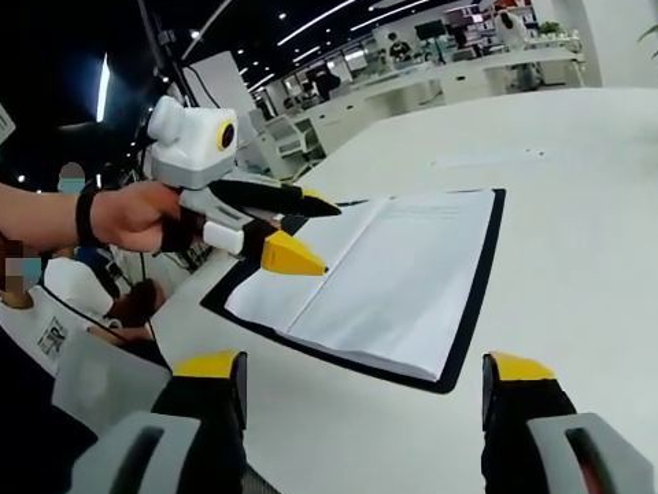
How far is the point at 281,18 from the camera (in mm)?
4004

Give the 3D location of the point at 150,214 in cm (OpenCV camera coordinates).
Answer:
(-16.7, -2.7, 23.1)

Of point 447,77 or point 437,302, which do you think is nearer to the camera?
point 437,302

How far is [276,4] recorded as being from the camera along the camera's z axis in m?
3.517

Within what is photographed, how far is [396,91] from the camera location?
2960 mm

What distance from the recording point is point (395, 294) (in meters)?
0.305

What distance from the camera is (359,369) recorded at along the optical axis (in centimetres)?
26.1

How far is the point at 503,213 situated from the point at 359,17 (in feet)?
20.514

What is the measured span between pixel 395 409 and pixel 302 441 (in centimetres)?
9.0

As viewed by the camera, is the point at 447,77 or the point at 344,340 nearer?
the point at 344,340

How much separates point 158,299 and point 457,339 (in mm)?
1684

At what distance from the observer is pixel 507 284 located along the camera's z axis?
0.249 m

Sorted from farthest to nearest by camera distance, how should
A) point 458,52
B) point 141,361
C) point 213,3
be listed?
point 458,52 > point 213,3 > point 141,361

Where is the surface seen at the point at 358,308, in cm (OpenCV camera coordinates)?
(3.2, 6.7, 31.5)

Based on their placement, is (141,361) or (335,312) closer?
(335,312)

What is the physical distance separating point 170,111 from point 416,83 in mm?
2552

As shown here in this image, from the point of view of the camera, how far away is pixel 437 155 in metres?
0.588

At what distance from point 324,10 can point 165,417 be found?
6.009 metres

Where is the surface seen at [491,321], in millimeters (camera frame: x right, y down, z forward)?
(146, 70, 228)

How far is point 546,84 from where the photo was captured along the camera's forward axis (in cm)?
301.4

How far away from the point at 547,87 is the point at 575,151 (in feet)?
14.506

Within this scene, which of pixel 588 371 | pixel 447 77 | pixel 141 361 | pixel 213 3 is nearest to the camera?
pixel 588 371

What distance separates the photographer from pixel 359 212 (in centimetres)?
51.7
